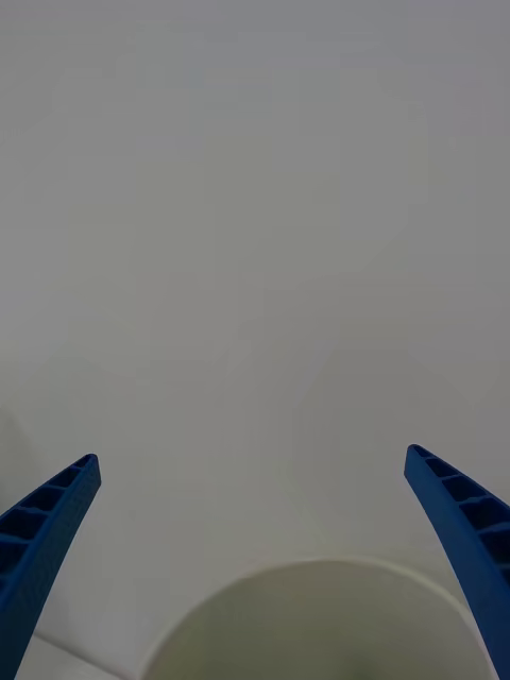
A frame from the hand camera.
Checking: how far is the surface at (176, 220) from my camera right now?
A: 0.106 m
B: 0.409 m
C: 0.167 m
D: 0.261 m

B

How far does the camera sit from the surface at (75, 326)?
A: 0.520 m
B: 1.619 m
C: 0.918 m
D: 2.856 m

A

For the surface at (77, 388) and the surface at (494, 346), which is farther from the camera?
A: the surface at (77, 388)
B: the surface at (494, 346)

A

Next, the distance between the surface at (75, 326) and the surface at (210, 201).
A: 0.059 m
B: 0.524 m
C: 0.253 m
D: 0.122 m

C

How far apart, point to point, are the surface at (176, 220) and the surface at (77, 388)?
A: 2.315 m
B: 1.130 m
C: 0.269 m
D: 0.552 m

C

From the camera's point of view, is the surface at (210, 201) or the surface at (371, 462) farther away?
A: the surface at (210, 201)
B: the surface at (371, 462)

A

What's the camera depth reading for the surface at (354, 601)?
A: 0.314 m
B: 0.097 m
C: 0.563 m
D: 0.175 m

A

